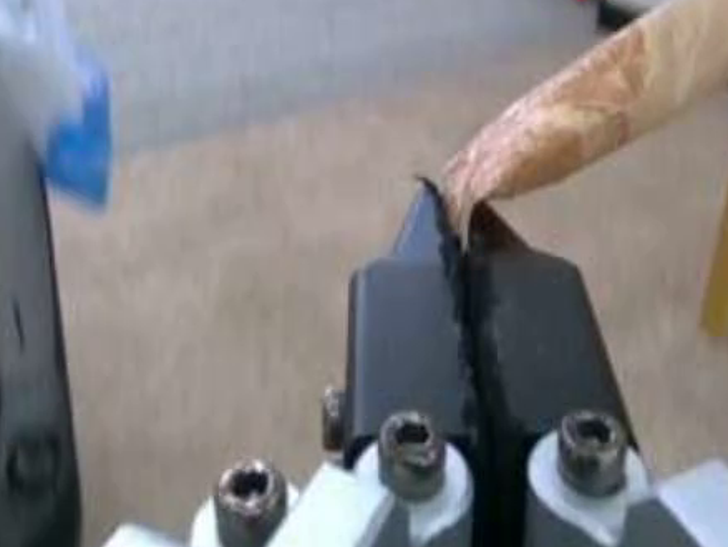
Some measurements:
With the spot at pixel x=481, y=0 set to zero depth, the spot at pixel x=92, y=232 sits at -32 inches.
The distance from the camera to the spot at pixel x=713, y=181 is 40 inches.
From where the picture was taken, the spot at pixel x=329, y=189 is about 36 inches away.
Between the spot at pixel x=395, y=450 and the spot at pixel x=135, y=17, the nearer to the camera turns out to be the spot at pixel x=395, y=450.
